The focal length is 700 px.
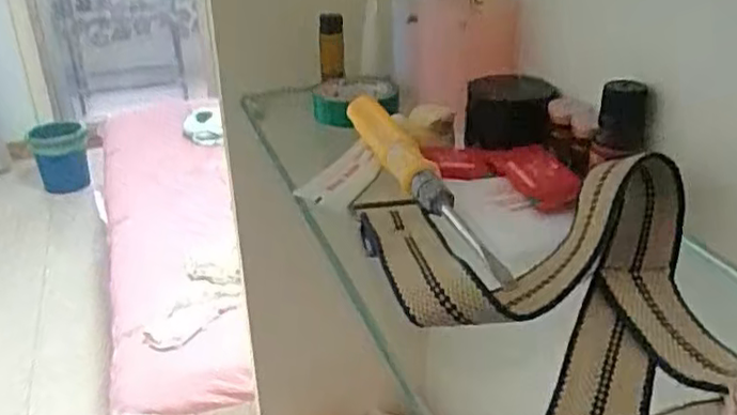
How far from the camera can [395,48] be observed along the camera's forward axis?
0.592m

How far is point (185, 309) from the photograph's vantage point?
1.778 meters

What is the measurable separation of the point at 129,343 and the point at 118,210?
86.5 centimetres

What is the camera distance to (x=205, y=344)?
5.591 feet

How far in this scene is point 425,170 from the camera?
0.358 metres

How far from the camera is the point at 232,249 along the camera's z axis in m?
2.011

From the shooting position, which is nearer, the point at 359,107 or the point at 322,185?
the point at 322,185

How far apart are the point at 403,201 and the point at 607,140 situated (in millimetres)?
107

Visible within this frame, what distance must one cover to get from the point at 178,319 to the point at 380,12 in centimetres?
137.4

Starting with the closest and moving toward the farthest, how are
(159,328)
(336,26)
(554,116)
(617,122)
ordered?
(617,122)
(554,116)
(336,26)
(159,328)

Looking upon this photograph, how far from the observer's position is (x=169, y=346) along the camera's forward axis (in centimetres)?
168.6

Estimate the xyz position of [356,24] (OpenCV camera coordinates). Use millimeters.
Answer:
(-10, -151, 578)

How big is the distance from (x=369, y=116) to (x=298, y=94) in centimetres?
13.2

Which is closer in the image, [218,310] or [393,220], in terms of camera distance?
[393,220]

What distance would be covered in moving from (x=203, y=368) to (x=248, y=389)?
0.518ft

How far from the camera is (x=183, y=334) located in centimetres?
172.0

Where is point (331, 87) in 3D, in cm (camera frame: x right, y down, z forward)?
(-2.8, -9.0, 52.5)

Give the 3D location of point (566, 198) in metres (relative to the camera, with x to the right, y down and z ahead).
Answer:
(0.099, -0.005, 0.349)

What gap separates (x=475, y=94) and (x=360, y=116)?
8.1cm

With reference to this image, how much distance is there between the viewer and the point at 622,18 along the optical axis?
0.527 m

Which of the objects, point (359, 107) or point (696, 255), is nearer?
point (696, 255)

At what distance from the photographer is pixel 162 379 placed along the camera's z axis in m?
1.696

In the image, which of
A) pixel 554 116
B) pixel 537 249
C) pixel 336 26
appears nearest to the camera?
pixel 537 249
